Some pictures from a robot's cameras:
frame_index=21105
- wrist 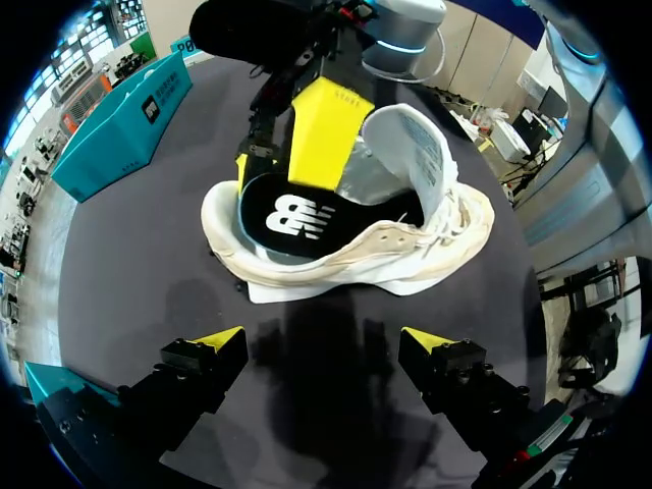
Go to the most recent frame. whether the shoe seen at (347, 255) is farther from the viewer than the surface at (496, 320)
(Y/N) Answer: N
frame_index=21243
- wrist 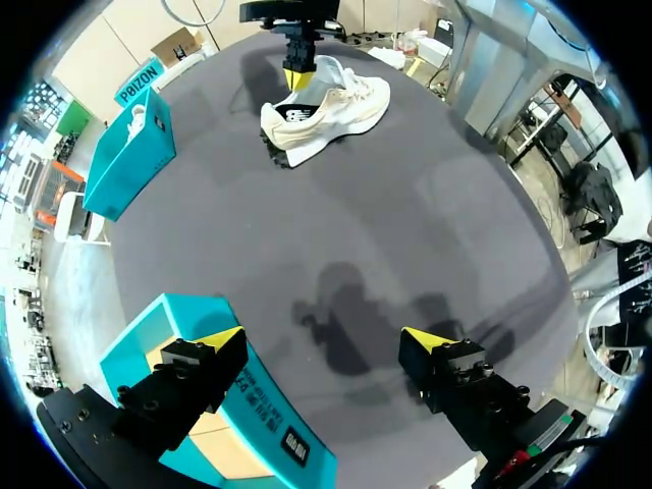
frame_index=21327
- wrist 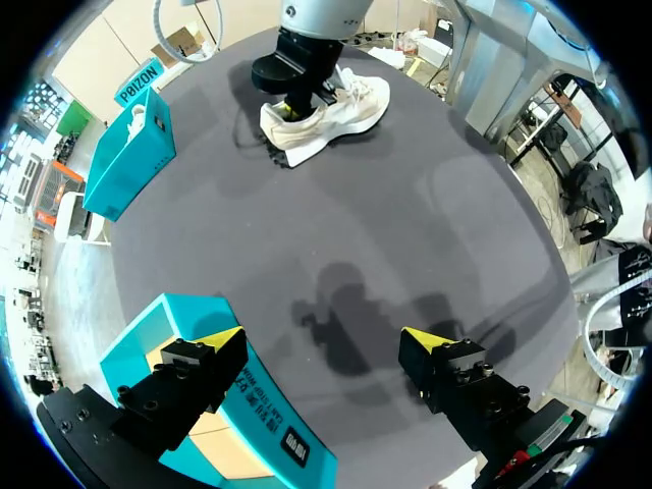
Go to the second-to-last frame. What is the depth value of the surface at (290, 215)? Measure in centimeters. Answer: The camera is 35.2 cm from the surface at (290, 215).
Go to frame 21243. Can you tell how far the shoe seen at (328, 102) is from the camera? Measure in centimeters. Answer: Roughly 28.3 cm from the viewpoint.
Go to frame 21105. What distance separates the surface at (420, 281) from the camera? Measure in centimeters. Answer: I'd say 18.2 cm.
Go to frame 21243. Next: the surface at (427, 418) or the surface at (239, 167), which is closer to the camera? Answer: The surface at (427, 418) is in front.
